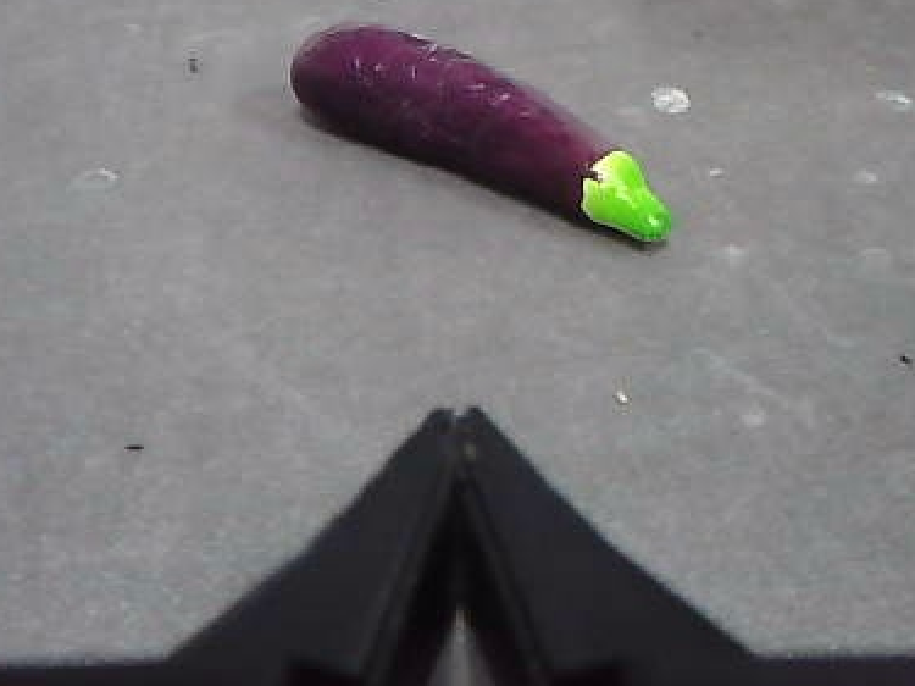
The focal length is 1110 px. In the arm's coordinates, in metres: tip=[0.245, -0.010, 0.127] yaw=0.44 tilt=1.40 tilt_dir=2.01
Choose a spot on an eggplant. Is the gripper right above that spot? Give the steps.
Eggplant: pixel (477, 128)
Where the gripper would land: below the image
Error right in the image ~ 0.005 m
Error up in the image ~ 0.260 m
Image right, in the arm's axes = (cos(yaw), sin(yaw)) = (cos(0.44), sin(0.44)) = (0.905, 0.426)
Image up, in the arm's axes = (-sin(yaw), cos(yaw)) = (-0.426, 0.905)
Move = error right * image right + error up * image up = 0.005 * (0.905, 0.426) + 0.260 * (-0.426, 0.905) = (-0.106, 0.237) m
Target = tip + move = (0.245, -0.010) + (-0.106, 0.237) = (0.139, 0.227) m
Length of the move = sqrt((-0.106)**2 + 0.237**2) = 0.260 m
Lined up (within 0.02 m)? 0.260 >= 0.02, so no
